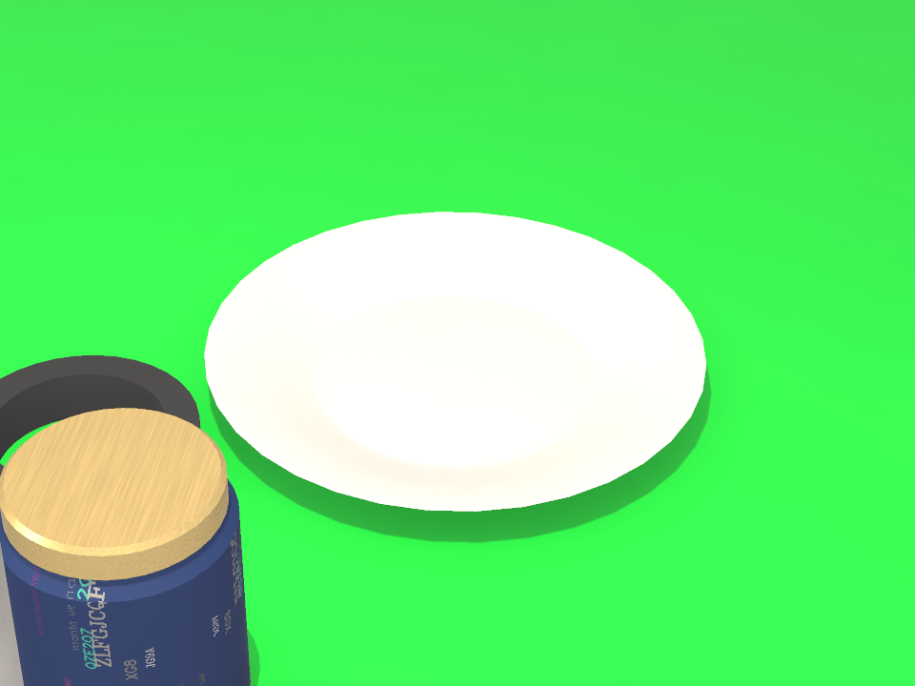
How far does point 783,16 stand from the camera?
1.216 metres

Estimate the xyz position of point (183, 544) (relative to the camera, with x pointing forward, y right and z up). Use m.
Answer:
(0.658, -0.093, -0.069)

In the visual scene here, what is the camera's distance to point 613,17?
1.211 metres

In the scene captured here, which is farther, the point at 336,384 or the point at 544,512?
the point at 336,384

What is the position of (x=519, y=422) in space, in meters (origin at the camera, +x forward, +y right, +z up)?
(0.876, 0.028, -0.036)

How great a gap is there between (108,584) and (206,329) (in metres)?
0.295

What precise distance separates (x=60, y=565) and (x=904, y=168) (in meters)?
0.591

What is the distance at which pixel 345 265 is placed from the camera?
0.957 meters

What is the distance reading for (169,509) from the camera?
0.663 m

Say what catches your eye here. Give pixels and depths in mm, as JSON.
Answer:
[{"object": "plate", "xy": [455, 361], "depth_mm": 912}]

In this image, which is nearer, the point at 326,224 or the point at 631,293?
the point at 631,293

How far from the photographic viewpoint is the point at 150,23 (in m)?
1.194

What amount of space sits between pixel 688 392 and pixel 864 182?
0.812 feet

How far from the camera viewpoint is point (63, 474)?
0.677 meters

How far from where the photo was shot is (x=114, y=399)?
87.3cm

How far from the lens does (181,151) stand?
1.071 meters

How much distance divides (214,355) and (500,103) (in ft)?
1.013

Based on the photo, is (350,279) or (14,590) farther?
(350,279)
